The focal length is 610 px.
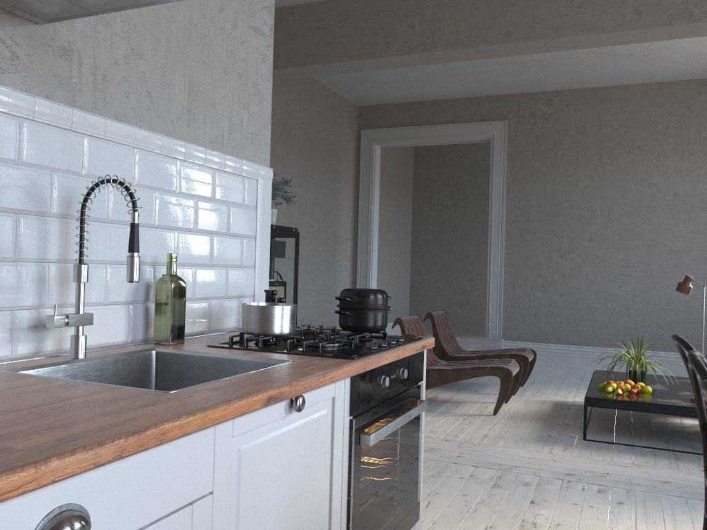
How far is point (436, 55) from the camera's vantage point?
4.72 metres

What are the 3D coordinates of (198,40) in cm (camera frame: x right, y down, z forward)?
(-65, -80, 218)

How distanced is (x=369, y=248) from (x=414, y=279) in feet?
7.90

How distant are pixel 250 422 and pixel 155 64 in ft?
4.33

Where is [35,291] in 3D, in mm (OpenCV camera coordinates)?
(-876, 68, 1555)

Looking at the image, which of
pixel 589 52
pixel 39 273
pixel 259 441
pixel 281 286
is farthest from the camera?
pixel 589 52

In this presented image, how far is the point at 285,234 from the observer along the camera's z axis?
17.7 ft

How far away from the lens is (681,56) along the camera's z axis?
6039 mm

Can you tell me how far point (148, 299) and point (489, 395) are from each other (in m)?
4.14

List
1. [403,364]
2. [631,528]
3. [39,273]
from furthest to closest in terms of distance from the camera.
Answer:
[631,528] > [403,364] > [39,273]

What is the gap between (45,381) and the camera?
4.10 feet

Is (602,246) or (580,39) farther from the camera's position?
(602,246)

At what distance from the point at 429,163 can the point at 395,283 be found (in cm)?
216

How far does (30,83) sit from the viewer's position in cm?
158

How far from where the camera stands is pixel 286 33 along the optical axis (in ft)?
16.9

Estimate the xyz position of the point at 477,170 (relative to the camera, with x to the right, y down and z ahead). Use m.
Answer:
(1.59, -1.55, 9.99)

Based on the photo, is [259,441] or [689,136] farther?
[689,136]

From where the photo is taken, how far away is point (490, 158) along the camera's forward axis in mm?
7546

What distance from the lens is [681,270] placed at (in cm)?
673

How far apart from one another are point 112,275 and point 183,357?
0.33 m

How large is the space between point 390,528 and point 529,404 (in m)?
3.49

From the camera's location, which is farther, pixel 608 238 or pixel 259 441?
pixel 608 238

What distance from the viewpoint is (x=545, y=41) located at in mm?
4380
